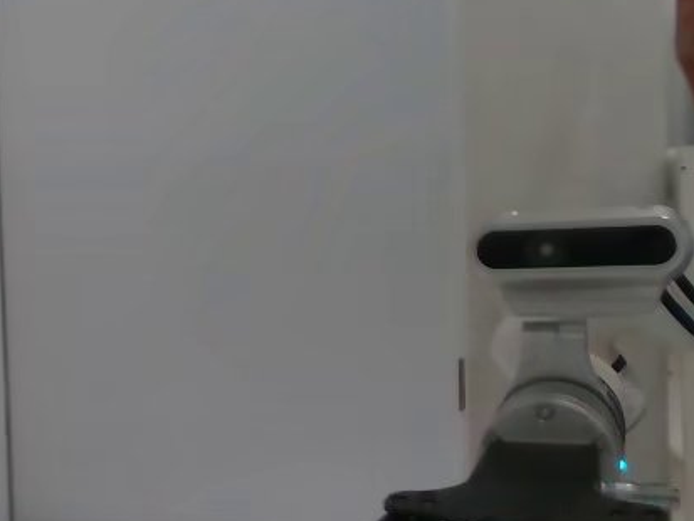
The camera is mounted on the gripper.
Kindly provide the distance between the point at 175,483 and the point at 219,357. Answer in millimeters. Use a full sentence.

A string stretched from the point at 175,483 to the point at 219,357 would measure 113 millimeters.

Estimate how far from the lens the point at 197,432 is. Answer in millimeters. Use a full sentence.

From the lens, the point at 197,432 is about 849 millimeters away.

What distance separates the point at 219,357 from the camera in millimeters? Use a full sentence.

Measured from the camera, the point at 219,357 is 842 millimeters away.

